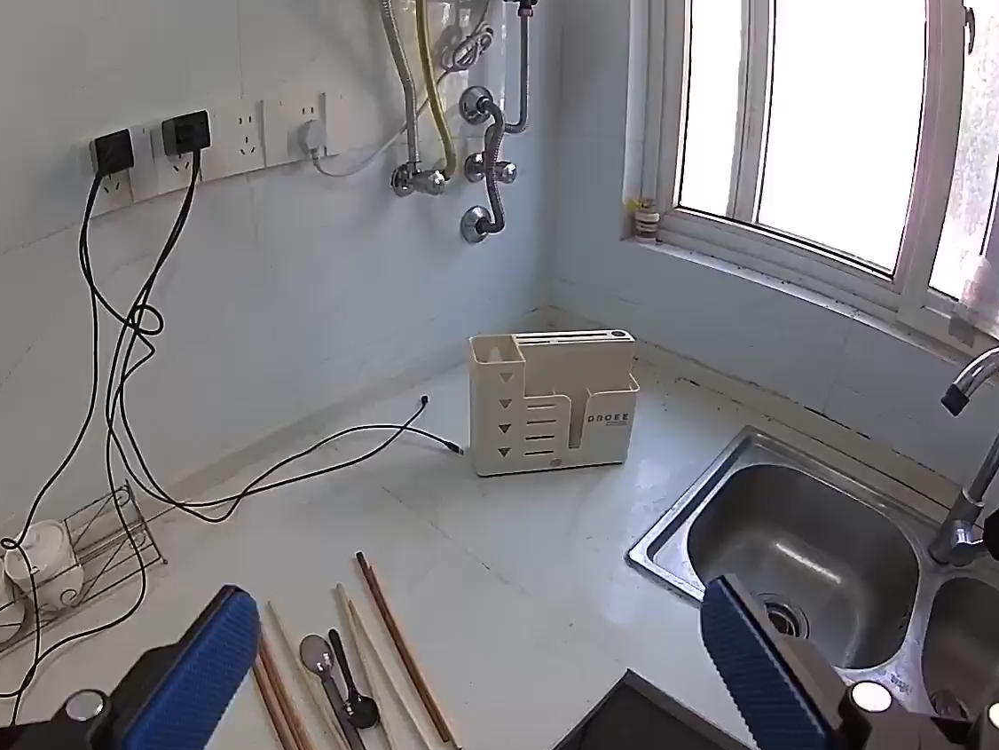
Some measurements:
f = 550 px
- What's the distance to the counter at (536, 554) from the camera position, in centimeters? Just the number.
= 60.7
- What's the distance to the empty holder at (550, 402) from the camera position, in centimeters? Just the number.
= 65.9
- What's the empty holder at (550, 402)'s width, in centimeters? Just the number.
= 21.4
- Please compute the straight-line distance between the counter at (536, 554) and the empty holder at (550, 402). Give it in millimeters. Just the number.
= 183
